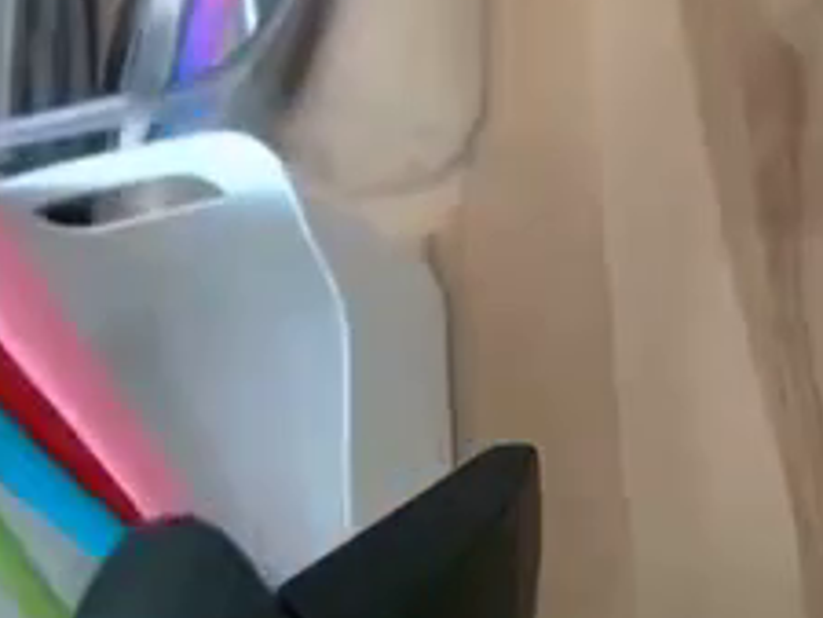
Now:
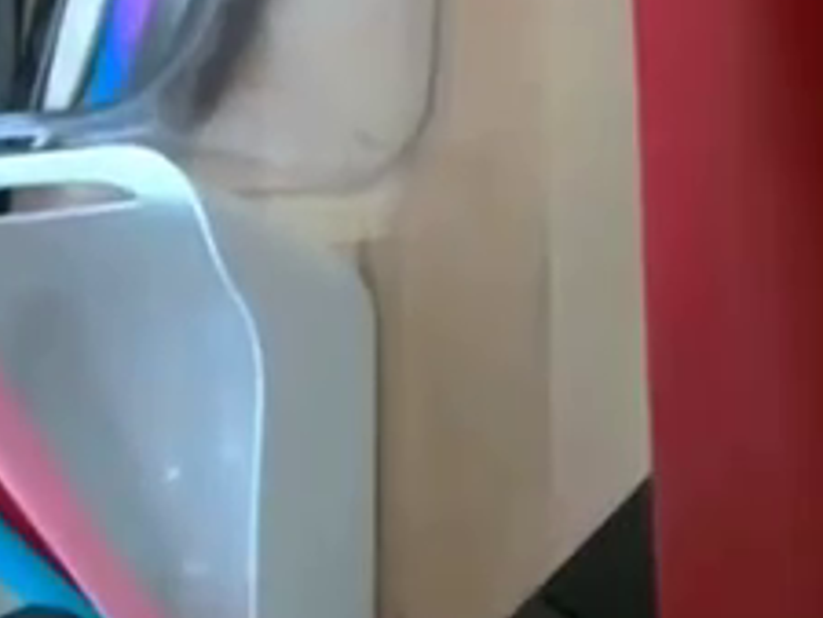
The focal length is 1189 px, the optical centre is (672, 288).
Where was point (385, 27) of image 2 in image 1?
[438, 40]
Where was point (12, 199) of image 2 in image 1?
[105, 206]
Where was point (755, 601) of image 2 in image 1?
moved
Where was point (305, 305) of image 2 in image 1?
[382, 284]
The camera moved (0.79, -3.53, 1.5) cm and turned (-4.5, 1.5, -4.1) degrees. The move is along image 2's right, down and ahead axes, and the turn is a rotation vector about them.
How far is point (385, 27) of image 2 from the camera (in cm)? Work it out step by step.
Same point in image 1: (438, 40)
Lens distortion: small
Corrected for the turn = (438, 40) rotated by (4.5, -1.5, 4.1) degrees = (423, -79)
Shift in y = -79 - 27 = -106 px
Pixels from centre = -79 - 288 = -367 px
Depth = (focal length · move down - pixels from centre · move ahead) / shift = (1189 · (-3.53) - (-367) · 1.5) / (-106) = (-4197.17 - (-550.5)) / (-106) = -3646.67 / (-106) = 34.4 cm
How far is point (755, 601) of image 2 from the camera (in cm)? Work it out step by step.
Same point in image 1: it moved, so can't triangulate
Depth ≈ 6.4 cm
